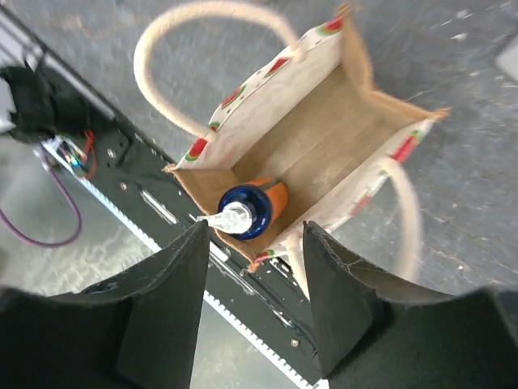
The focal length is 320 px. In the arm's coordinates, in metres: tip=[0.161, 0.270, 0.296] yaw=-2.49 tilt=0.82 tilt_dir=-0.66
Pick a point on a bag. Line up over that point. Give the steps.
Bag: at (310, 123)
Spot straight below the gripper: (311, 187)
Error right in the image: about -0.004 m
Error up in the image: about 0.084 m
Image right, in the arm's axes = (cos(yaw), sin(yaw)) = (cos(-2.49), sin(-2.49)) = (-0.795, -0.606)
Image up, in the arm's axes = (-sin(yaw), cos(yaw)) = (0.606, -0.795)
Move = error right * image right + error up * image up = -0.004 * (-0.795, -0.606) + 0.084 * (0.606, -0.795) = (0.054, -0.064) m
Target = tip + move = (0.161, 0.270) + (0.054, -0.064) = (0.215, 0.206) m
Distance to move = sqrt(0.054^2 + (-0.064)^2) = 0.084 m
Lined up to begin with (within 0.02 m)? 0.084 >= 0.02, so no
